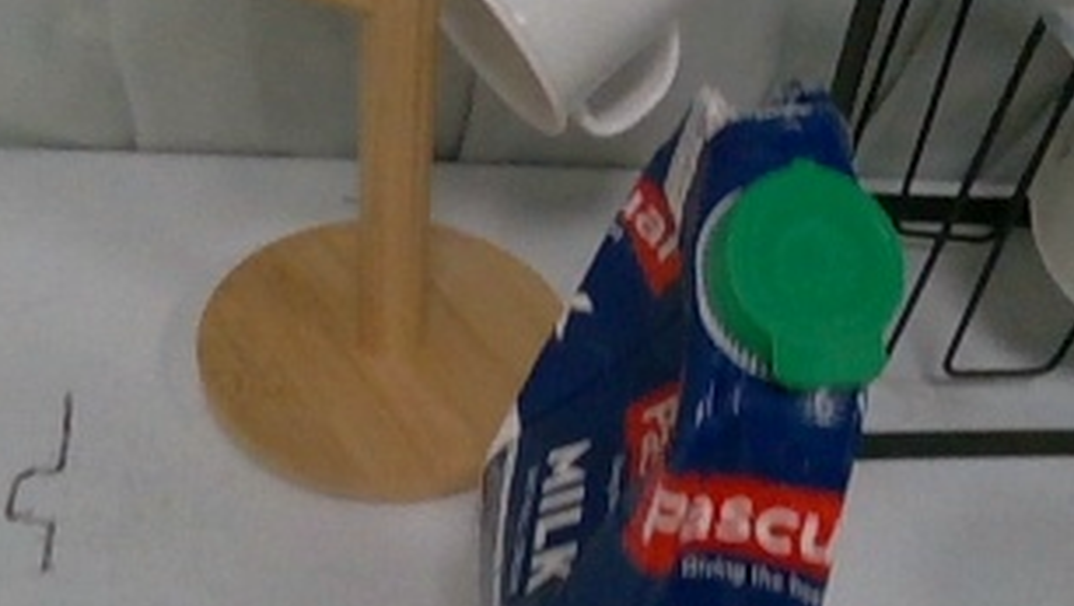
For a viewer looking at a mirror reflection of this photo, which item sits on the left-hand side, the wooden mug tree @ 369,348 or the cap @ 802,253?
The cap.
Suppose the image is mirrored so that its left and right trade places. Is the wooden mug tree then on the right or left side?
Right.
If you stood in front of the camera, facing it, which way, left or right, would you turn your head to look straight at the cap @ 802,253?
Left.
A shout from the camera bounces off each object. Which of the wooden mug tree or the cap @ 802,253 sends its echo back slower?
The wooden mug tree.
